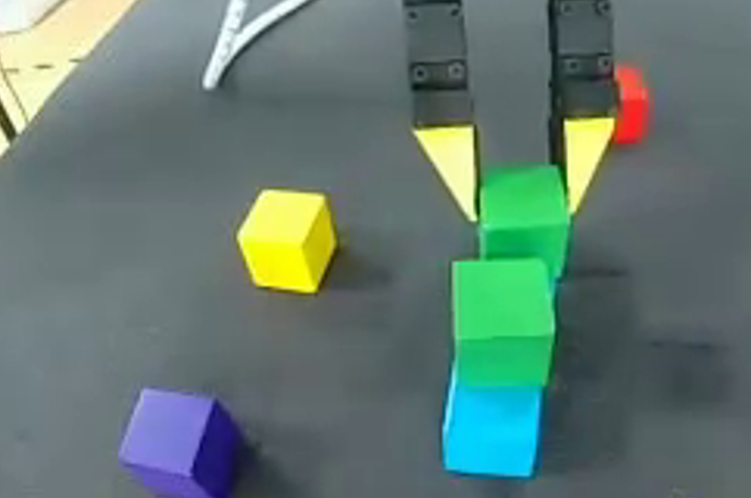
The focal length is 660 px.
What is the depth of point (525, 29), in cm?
41.9
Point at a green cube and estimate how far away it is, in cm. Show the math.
Position in the image: (503, 297)
Edge pixels: (503, 259), (503, 387)
Size in pixels = 387 - 259 = 128 px
Actual size ≈ 4.0 cm
Distance = focal length × actual size / size in pixels = 660 × 4.0 / 128 = 20.6 cm
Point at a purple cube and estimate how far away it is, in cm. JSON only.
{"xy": [185, 443], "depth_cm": 20.2}
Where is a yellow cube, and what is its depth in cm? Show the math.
Position in the image: (288, 231)
Edge pixels: (286, 191), (286, 287)
Size in pixels = 287 - 191 = 96 px
Actual size ≈ 4.1 cm
Distance = focal length × actual size / size in pixels = 660 × 4.1 / 96 = 28.2 cm
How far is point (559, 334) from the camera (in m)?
0.260
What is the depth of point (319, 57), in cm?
40.9
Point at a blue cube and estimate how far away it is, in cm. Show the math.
Position in the image: (487, 421)
Edge pixels: (443, 422), (538, 438)
Size in pixels = √((538 - 443)² + (438 - 422)²) = 96 px
Actual size ≈ 3.1 cm
Distance = focal length × actual size / size in pixels = 660 × 3.1 / 96 = 21.3 cm
